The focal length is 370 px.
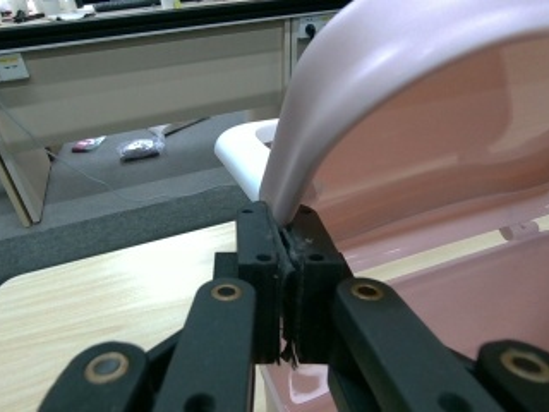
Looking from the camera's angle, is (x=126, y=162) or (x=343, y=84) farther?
(x=126, y=162)

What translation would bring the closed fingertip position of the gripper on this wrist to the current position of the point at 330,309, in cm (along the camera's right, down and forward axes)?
(1.2, 1.4, -3.5)

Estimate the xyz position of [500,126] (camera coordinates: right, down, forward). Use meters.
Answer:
(0.108, -0.038, 0.187)

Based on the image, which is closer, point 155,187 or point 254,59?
point 254,59

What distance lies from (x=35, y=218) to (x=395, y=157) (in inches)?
65.79

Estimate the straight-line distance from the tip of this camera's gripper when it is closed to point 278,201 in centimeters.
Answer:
1.5

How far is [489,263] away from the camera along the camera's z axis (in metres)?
0.237

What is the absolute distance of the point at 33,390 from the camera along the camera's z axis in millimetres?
282

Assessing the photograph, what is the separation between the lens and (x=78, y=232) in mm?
1432

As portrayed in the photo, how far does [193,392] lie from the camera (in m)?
0.047

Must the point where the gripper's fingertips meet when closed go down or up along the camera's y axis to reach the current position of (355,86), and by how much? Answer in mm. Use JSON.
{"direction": "up", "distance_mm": 33}

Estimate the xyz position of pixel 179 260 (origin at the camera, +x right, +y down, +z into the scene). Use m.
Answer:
(-0.106, 0.060, 0.406)

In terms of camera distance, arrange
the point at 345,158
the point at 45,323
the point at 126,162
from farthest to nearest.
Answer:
the point at 126,162 > the point at 45,323 > the point at 345,158

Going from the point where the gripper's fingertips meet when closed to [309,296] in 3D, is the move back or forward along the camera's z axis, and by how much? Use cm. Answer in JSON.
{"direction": "back", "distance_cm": 3.5}

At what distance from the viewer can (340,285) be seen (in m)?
0.074

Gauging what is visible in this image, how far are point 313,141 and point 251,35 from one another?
1482 mm

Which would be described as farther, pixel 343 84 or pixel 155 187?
pixel 155 187

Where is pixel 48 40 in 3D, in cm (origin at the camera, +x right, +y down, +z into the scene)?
(-52.9, -38.9, 82.8)

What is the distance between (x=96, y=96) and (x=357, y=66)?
1462mm

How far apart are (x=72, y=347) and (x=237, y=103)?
4.510ft

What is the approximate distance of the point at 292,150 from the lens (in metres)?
0.094

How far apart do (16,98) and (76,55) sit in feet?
0.850

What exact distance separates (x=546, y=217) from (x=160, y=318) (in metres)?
0.452

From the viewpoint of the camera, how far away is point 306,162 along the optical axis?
9.0 centimetres

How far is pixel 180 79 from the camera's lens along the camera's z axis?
1413 mm

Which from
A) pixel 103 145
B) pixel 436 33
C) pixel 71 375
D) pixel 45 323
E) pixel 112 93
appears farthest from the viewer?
pixel 103 145

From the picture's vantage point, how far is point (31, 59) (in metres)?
1.171
